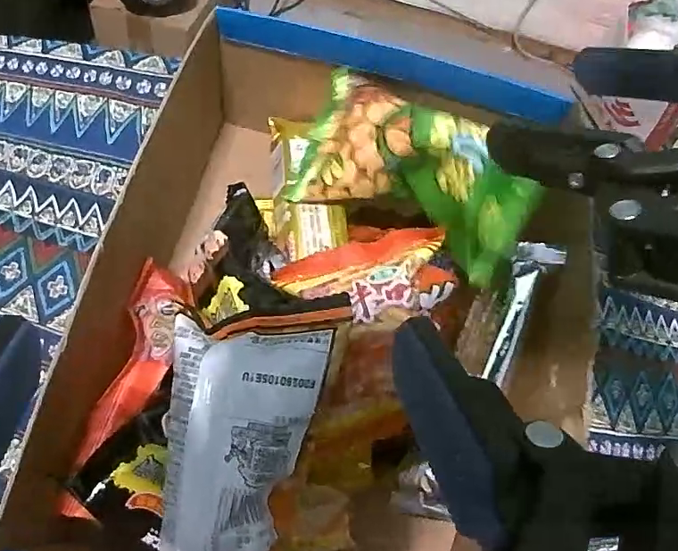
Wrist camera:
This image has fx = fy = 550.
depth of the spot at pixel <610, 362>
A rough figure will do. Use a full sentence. In this image, the depth of the spot at pixel <610, 362> is roughly 353 mm.
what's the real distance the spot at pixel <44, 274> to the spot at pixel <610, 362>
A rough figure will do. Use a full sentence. Measured in 3D, the distance from the spot at pixel <44, 274> to the spot at pixel <610, 362> is 396 mm.
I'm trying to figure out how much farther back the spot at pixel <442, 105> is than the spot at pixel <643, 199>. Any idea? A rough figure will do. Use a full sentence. The depth of the spot at pixel <442, 105> exceeds that of the spot at pixel <643, 199> by 204 mm.
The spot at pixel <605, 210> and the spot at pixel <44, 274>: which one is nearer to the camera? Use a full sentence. From the camera's viewpoint, the closer of the spot at pixel <605, 210> and the spot at pixel <44, 274> is the spot at pixel <605, 210>.
